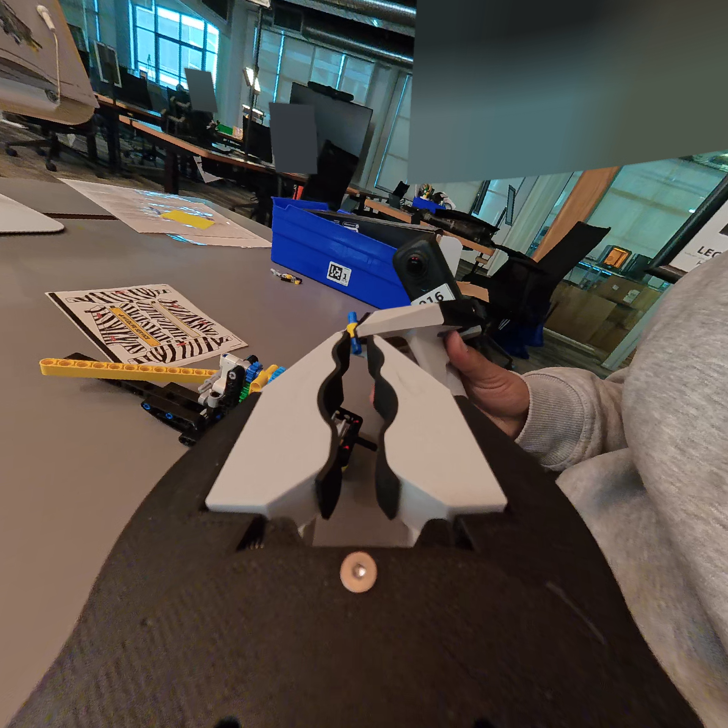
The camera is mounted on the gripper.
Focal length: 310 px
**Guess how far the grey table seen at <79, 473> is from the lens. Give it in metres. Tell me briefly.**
Around 0.162 meters.

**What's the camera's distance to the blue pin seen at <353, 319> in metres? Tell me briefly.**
0.161 meters or so.

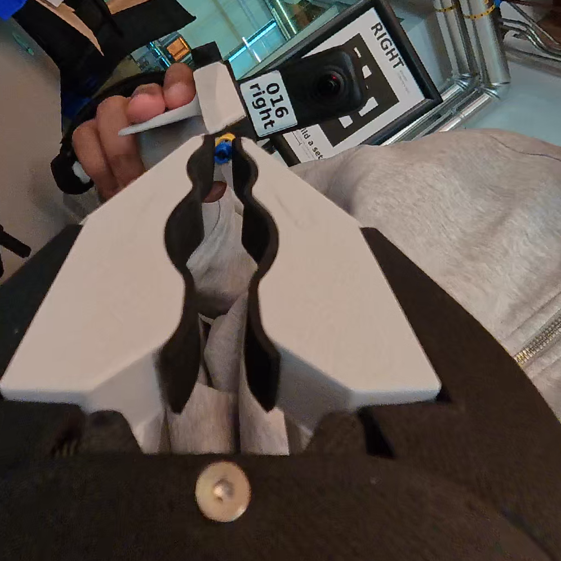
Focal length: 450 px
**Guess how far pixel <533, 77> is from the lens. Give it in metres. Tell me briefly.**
Around 3.079 meters.

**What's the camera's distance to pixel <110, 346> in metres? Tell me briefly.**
0.071 meters or so.

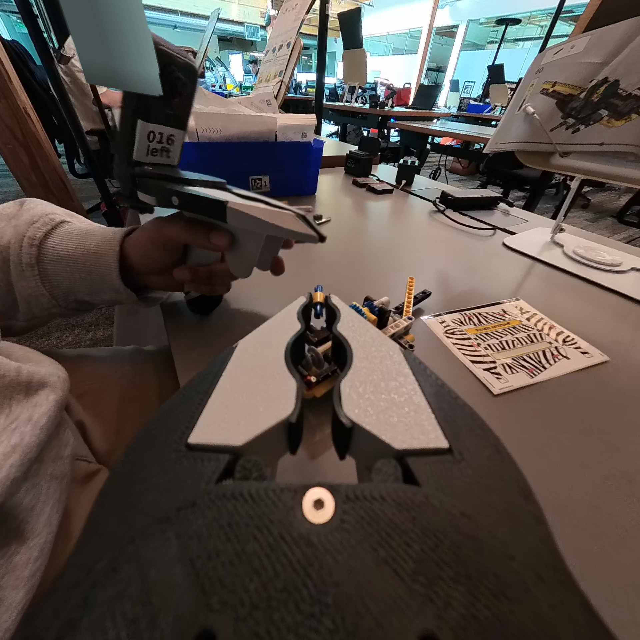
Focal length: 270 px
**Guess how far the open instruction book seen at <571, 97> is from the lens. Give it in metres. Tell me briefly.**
Around 0.330 meters.

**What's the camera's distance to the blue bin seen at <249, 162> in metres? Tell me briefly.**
0.508 meters or so.

